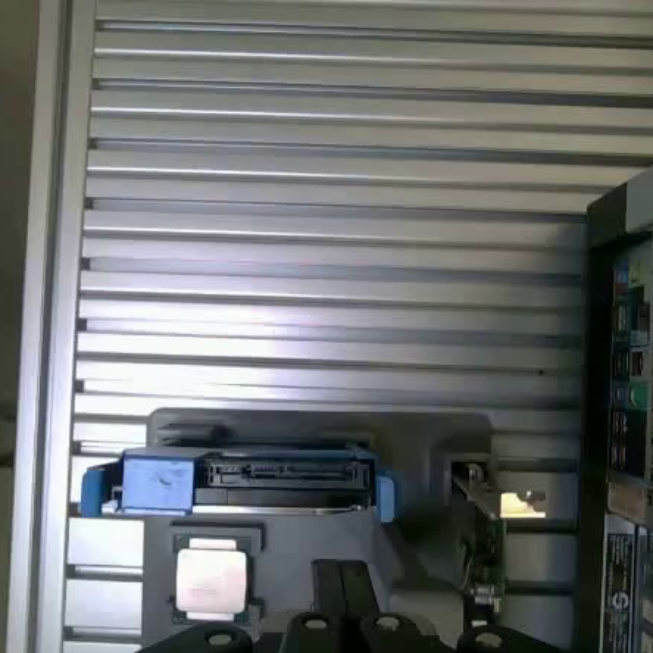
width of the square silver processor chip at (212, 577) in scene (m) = 0.04
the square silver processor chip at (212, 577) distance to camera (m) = 0.35
